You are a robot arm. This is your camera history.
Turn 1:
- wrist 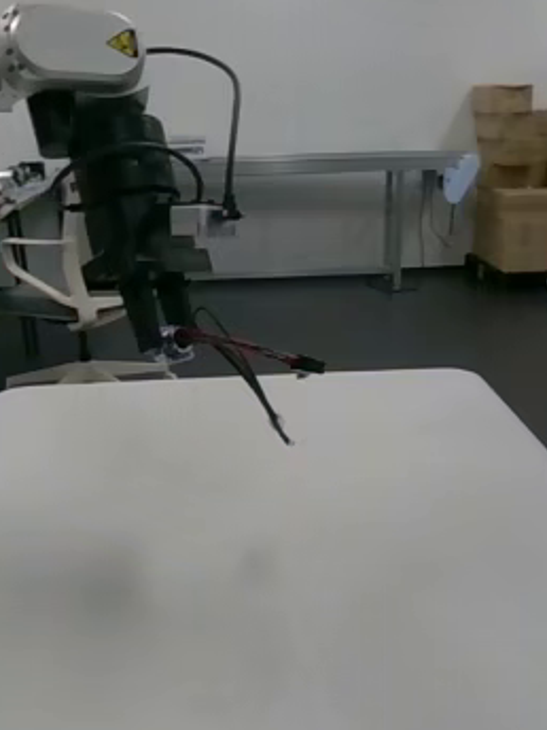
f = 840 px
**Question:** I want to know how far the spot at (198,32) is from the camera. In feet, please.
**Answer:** 15.7

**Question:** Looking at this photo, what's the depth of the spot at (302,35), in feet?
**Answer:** 15.9

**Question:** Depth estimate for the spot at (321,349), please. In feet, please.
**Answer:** 13.5

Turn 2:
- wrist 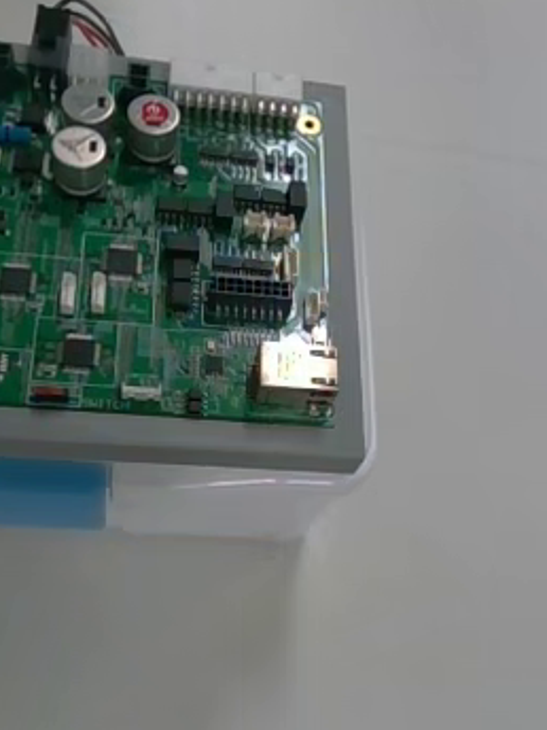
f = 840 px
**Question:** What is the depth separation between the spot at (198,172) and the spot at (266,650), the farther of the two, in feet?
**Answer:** 0.2

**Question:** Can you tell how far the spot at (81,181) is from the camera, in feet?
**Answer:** 0.9

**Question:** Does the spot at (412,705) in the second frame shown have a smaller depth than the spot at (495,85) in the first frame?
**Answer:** Yes.

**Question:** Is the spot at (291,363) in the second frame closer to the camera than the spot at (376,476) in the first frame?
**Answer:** Yes.

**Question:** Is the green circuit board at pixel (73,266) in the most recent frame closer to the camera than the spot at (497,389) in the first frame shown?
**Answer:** Yes.

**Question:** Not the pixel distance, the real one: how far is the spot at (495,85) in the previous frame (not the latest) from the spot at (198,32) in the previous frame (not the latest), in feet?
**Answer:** 5.7

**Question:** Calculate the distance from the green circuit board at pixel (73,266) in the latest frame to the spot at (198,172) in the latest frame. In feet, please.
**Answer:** 0.2

